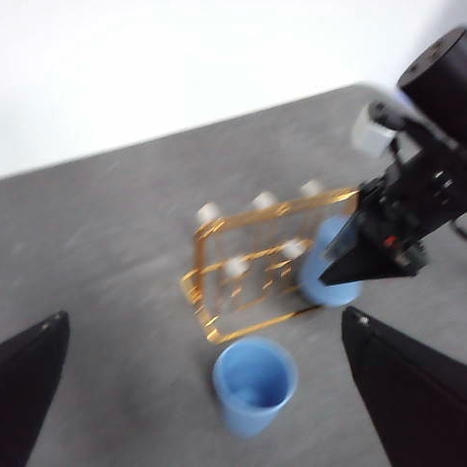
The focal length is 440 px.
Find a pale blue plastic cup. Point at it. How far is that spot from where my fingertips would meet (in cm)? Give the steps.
Where the fingertips would meet: pixel (206, 323), depth: about 13.3 cm
Pale blue plastic cup: pixel (254, 372), depth: about 53.1 cm
Forward = object depth - fingertip depth = 53.1 - 13.3 = 39.8 cm
Right of the fingertips: about 5.7 cm
Down from the fingertips: about 13.9 cm
Straight-line distance = sqrt(forward^2 + right^2 + down^2) = sqrt(39.8^2 + 5.7^2 + 13.9^2) = 42.5 cm
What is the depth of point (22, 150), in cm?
81.4
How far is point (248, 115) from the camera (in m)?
1.02
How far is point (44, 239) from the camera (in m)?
0.73
